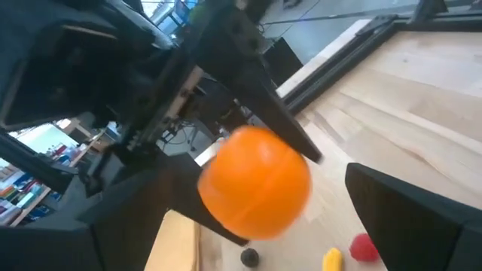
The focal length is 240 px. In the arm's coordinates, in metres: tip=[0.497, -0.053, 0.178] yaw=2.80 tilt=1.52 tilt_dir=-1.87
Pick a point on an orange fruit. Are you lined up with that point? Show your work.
Orange fruit: at (256, 181)
Spot straight below the gripper: (263, 174)
Gap right in the picture ≈ -0.003 m
Gap up in the picture ≈ -0.004 m
Picture right, in the arm's axes = (cos(yaw), sin(yaw)) = (cos(2.80), sin(2.80)) = (-0.942, 0.335)
Picture up, in the arm's axes = (-sin(yaw), cos(yaw)) = (-0.335, -0.942)
Move = gap right × picture right + gap up × picture up = -0.003 × (-0.942, 0.335) + (-0.004) × (-0.335, -0.942) = (0.004, 0.003) m
Target = tip + move = (0.497, -0.053) + (0.004, 0.003) = (0.501, -0.050) m
Distance to move = √(0.004² + 0.003²) = 0.005 m
Lined up (within 0.02 m)? 0.005 < 0.02, so yes
